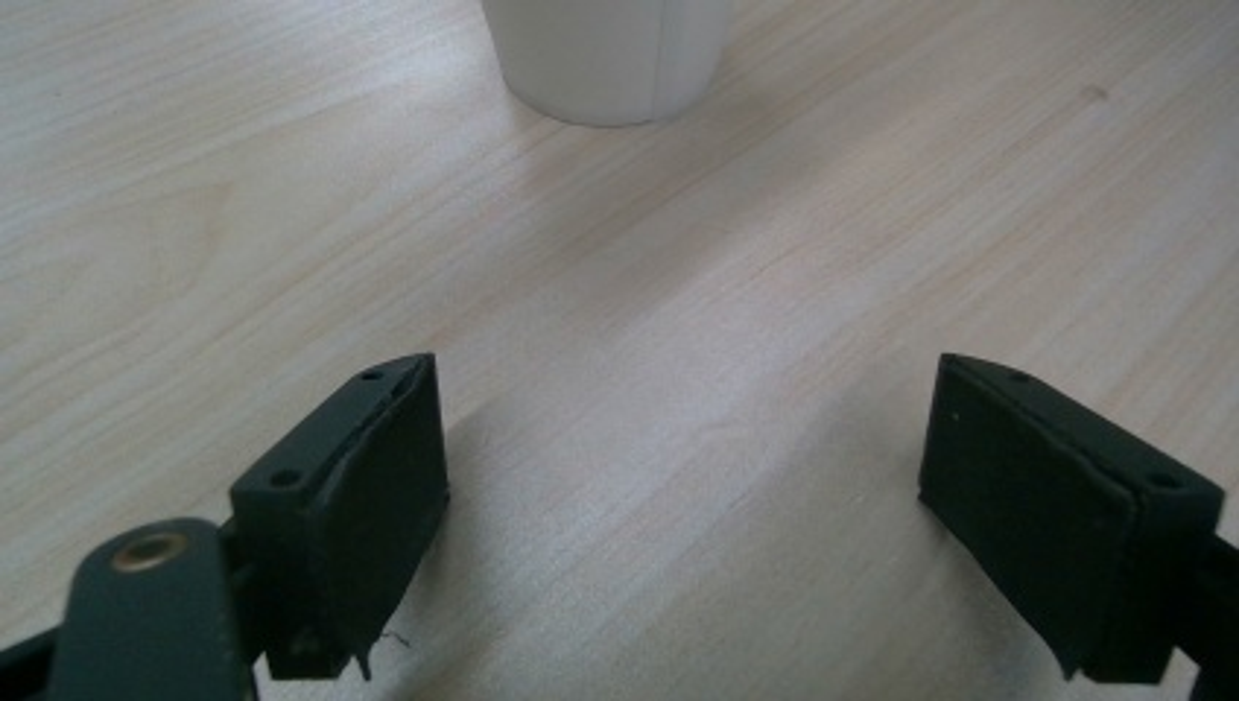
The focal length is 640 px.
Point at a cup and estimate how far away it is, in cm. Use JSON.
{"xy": [609, 62], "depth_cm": 13.1}
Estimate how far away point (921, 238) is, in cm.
12.9
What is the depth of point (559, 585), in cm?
9.5
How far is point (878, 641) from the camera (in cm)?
8.9
